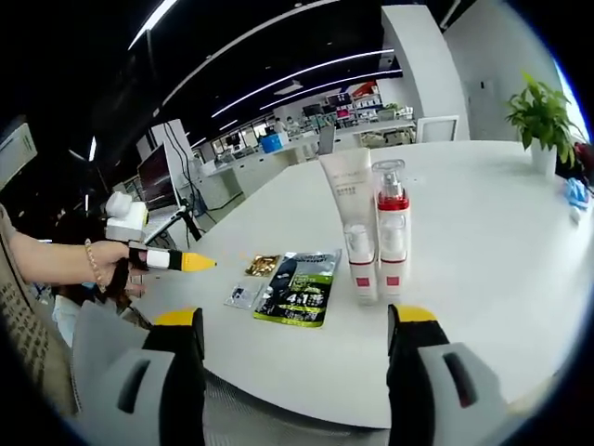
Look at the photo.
Depth reading at the spot at pixel (169, 324)? Tell me briefly.
Depth: 0.076 m.
What's the distance from my viewpoint to the spot at pixel (337, 140)? Tell me briefly.
Close to 2.178 m.
So which is further, the spot at pixel (316, 258) or the spot at pixel (339, 66)? Tell me briefly.
The spot at pixel (339, 66) lies farther out.
From the camera's point of view, which is nearer: the spot at pixel (363, 209) or the spot at pixel (408, 90)? Tell me briefly.
The spot at pixel (363, 209), by the look of it.
Depth reading at the spot at pixel (368, 374)? Tell me briefly.
Roughly 0.149 m from the viewpoint.
Find the distance between the spot at pixel (363, 209) and the spot at pixel (316, 258). Tell me briefly.
Close to 0.160 m.
